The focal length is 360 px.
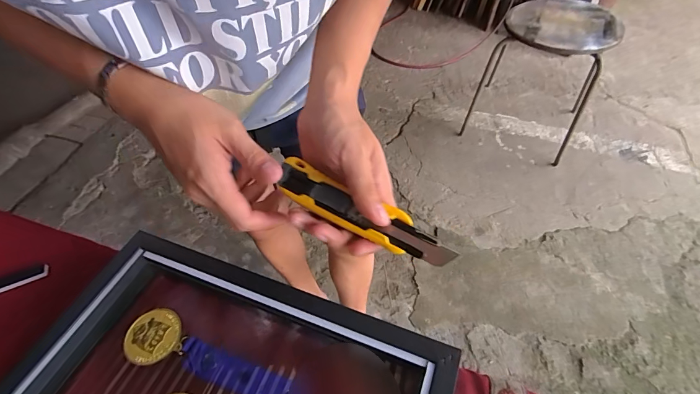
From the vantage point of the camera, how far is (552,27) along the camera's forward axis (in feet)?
4.141

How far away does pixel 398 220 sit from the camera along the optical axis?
277mm

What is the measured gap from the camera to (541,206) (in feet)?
4.220

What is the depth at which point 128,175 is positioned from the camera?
157.1cm

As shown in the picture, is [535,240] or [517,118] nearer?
[535,240]

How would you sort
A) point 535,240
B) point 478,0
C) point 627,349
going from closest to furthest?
1. point 627,349
2. point 535,240
3. point 478,0

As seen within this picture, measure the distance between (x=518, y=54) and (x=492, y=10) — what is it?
0.305 meters

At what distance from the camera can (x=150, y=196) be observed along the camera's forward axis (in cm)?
146.0

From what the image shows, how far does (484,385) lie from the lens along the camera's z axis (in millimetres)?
305

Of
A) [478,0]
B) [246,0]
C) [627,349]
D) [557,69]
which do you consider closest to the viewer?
[246,0]

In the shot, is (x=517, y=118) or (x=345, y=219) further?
(x=517, y=118)

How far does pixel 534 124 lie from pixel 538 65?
21.07 inches

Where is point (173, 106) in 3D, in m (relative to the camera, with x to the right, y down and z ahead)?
(-0.136, -0.070, 0.276)

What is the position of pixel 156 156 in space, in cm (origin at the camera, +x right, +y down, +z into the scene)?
(-87.0, -18.2, 160.3)

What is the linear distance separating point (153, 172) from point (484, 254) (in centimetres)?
139.3

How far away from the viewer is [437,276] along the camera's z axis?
1165 mm

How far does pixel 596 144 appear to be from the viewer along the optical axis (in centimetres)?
147.6

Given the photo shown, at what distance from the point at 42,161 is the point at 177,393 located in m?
1.823

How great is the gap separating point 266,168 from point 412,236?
4.89 inches

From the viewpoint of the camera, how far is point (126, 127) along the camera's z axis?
5.902 ft

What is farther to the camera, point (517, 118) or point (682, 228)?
point (517, 118)

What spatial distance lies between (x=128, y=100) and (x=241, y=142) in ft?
0.317

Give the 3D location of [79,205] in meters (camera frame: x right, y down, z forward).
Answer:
(-1.088, 0.034, 1.435)
